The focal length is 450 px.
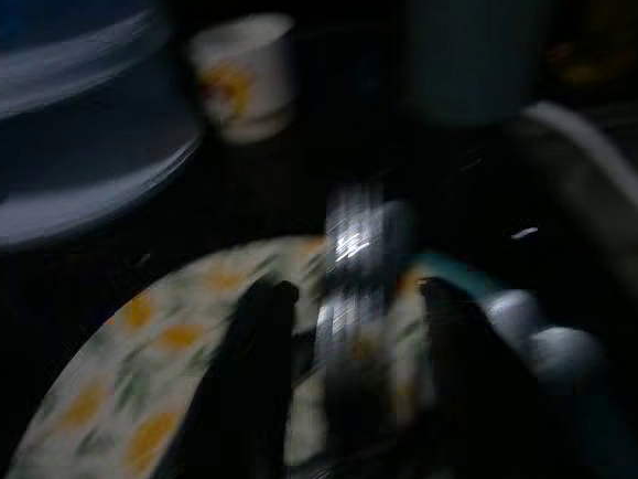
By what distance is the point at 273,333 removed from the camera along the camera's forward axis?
0.285 ft

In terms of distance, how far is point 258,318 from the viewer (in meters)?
0.09

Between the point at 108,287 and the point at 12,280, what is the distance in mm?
69

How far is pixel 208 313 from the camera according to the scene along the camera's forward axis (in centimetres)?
21.5

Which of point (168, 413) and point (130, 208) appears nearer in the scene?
point (168, 413)

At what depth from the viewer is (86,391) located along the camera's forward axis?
19.0 cm

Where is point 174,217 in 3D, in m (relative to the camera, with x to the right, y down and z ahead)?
(-0.103, -0.015, 0.322)

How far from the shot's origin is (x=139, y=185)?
1.134 feet

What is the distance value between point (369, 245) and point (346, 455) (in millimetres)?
92

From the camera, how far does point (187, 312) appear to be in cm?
21.6

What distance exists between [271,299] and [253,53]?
315mm

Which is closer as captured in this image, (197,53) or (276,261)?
(276,261)

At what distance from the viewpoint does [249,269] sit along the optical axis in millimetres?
231

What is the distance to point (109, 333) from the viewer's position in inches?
8.22

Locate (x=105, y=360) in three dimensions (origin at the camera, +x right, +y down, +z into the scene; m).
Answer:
(-0.095, 0.053, 0.200)

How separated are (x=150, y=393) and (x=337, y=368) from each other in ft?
0.27

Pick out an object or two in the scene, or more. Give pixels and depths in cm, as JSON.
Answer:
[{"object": "small cup", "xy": [244, 76], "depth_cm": 37.0}]
